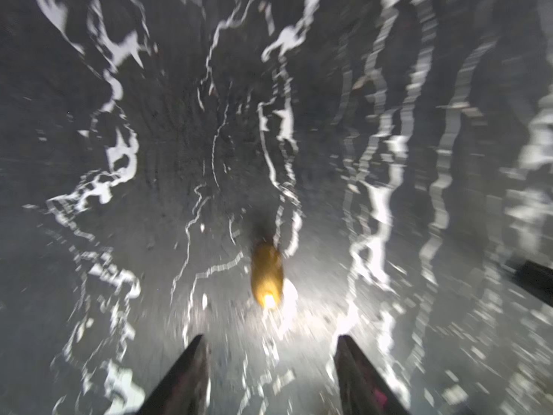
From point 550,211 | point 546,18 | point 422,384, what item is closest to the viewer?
point 546,18

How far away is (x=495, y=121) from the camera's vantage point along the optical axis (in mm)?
144

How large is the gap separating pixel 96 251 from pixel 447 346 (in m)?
0.239

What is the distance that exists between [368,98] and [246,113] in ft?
0.221

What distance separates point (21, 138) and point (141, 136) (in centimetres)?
6.2

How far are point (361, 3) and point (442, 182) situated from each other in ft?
0.338

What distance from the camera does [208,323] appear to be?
163 mm

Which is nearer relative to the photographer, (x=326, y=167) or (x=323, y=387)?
(x=326, y=167)

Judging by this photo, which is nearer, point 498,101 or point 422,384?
point 498,101

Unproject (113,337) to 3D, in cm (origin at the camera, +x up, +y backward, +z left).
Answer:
(-7.9, -16.2, 10.5)

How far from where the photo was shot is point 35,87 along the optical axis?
0.417 feet

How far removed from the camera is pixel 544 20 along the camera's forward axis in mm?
134

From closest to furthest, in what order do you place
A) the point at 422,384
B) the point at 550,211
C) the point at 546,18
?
the point at 546,18 → the point at 550,211 → the point at 422,384

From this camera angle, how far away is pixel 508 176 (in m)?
0.152

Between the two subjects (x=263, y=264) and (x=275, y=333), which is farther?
(x=275, y=333)

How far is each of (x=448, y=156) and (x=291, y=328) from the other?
0.457 ft

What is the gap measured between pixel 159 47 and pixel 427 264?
0.194 metres

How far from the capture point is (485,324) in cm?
17.6

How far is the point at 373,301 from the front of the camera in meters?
0.167

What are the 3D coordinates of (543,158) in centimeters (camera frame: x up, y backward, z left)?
(2.7, -15.1, -16.0)

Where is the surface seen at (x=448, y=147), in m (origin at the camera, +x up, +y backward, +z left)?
(0.032, -0.146, -0.100)

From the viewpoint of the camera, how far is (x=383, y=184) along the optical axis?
0.490ft

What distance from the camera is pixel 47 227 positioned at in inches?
5.65
